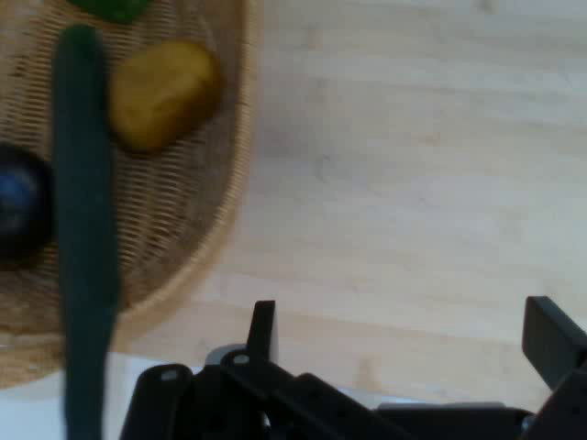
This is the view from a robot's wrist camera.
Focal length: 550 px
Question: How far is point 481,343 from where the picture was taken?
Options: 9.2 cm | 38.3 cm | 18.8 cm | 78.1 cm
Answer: 38.3 cm

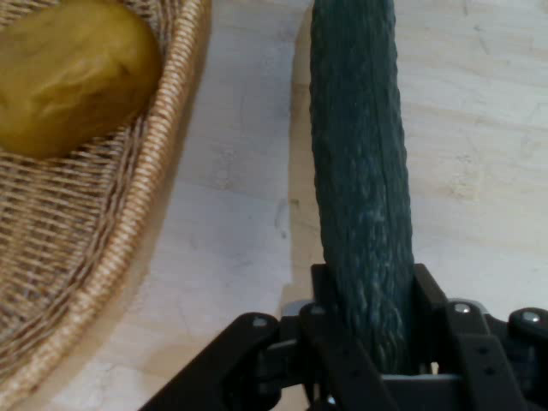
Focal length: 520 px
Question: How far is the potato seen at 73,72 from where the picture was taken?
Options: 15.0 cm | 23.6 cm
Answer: 23.6 cm

